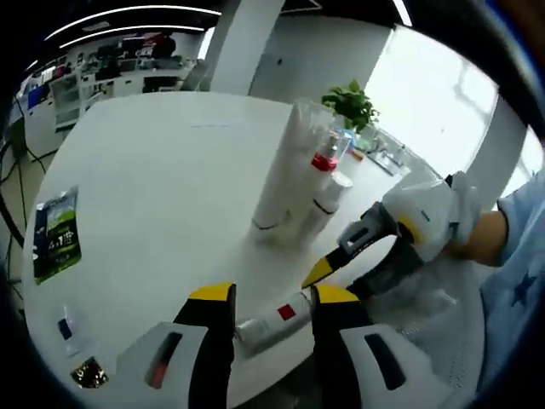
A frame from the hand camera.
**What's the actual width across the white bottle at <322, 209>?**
Approximately 3.0 cm.

